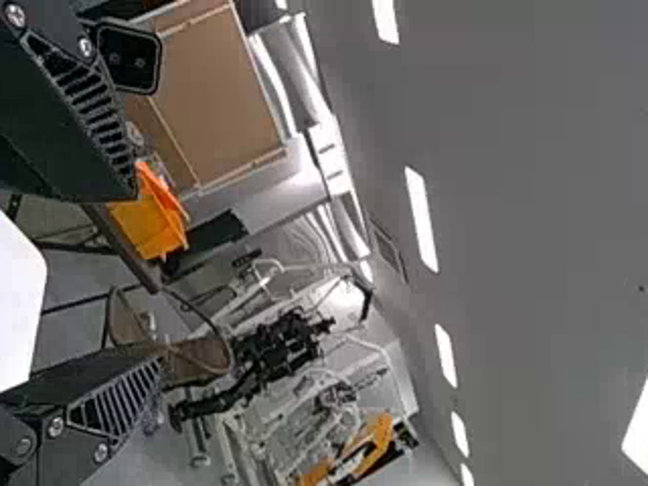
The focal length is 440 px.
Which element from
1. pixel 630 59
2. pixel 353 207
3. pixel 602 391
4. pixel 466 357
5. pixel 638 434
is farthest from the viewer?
pixel 353 207

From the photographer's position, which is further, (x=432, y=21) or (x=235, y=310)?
(x=235, y=310)

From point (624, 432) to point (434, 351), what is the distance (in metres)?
2.998

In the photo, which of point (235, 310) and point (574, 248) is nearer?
point (574, 248)

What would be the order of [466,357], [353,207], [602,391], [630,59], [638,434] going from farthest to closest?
[353,207] > [466,357] > [602,391] > [638,434] > [630,59]

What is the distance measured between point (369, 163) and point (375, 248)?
145.7 centimetres

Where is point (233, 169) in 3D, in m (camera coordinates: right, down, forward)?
(-0.765, -0.628, 3.722)

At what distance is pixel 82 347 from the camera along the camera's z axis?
245.9cm

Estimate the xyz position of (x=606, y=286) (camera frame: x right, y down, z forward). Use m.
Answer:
(1.600, 0.247, 2.496)

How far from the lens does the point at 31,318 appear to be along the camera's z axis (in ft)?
2.114

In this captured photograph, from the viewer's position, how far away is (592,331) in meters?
2.800

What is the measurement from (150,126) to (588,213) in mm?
2978

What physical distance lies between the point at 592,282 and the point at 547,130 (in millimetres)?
944

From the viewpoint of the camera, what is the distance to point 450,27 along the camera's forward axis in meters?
2.702

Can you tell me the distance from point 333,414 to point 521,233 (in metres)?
2.735

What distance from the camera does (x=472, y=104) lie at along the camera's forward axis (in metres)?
2.859

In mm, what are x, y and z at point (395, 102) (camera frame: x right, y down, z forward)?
(623, -1224, 3816)

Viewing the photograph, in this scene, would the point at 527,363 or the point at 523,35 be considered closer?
the point at 523,35

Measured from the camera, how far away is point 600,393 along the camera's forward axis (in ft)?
9.963

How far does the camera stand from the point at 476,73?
2.677 metres

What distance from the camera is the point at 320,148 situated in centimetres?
524.0

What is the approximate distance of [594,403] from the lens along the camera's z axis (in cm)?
316.8

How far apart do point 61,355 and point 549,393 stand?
3.638 m
